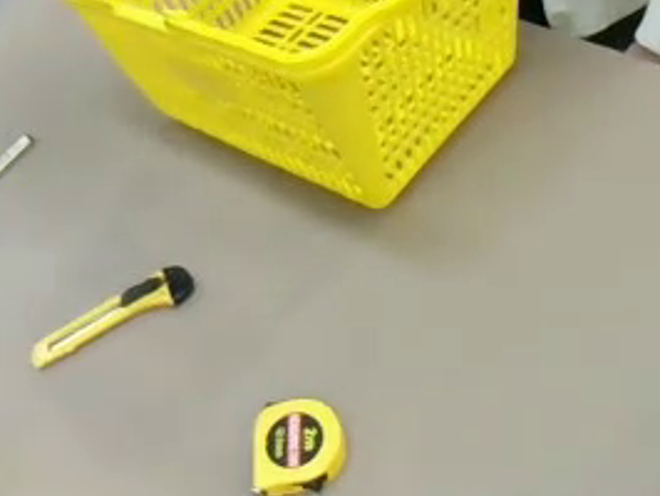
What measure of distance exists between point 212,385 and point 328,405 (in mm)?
93

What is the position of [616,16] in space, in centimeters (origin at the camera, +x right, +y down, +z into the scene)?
(27.1, -22.7, 81.6)

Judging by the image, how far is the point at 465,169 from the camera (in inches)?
26.81

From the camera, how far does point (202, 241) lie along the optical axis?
0.721 m

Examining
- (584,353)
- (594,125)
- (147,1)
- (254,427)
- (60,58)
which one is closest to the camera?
(584,353)

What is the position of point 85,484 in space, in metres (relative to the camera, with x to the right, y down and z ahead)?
(-0.180, 0.166, 0.617)

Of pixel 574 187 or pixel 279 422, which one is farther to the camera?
pixel 574 187

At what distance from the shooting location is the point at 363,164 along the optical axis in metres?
0.618

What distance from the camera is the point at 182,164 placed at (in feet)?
2.573

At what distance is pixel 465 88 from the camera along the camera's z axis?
0.669 metres

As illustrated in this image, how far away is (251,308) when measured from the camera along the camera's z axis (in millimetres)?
664

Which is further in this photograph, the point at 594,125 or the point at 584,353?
the point at 594,125

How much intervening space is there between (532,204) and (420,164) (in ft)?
0.301

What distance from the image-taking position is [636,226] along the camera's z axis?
601mm

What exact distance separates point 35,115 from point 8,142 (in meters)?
0.040

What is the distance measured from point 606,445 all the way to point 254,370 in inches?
9.85

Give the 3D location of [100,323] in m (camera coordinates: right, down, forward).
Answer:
(-0.182, 0.058, 0.690)

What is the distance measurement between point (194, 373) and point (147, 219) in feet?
0.554

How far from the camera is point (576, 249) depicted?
1.988 feet

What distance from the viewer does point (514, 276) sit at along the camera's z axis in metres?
0.609

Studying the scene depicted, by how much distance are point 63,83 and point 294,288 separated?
0.425m

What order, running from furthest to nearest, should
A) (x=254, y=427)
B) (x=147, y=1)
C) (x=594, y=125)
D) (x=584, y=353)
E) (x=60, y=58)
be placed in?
(x=60, y=58), (x=147, y=1), (x=594, y=125), (x=254, y=427), (x=584, y=353)

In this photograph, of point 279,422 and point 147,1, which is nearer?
point 279,422
